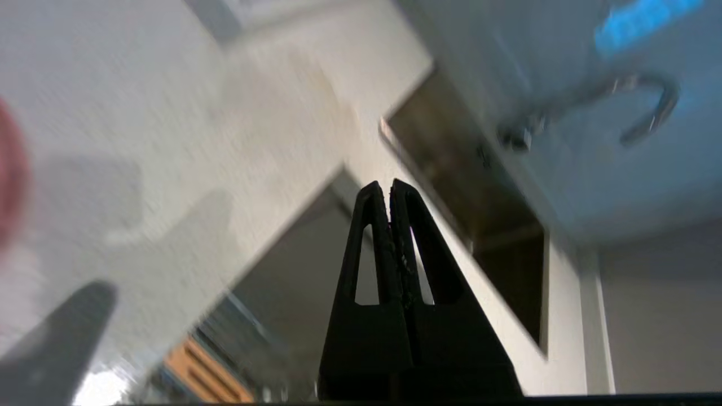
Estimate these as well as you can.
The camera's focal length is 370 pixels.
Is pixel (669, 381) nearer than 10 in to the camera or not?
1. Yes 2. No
2
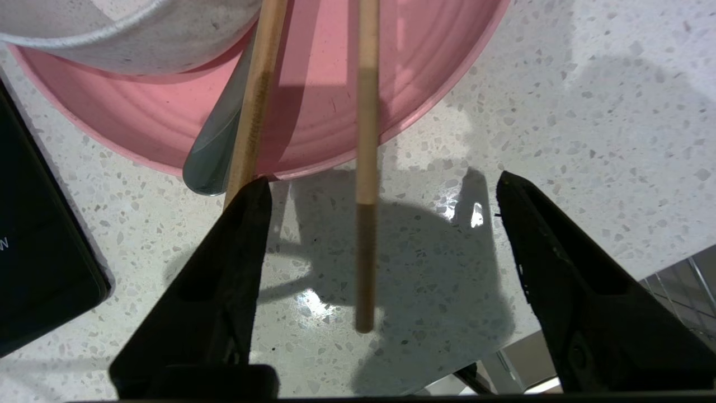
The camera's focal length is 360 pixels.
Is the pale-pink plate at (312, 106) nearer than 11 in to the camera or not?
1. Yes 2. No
1
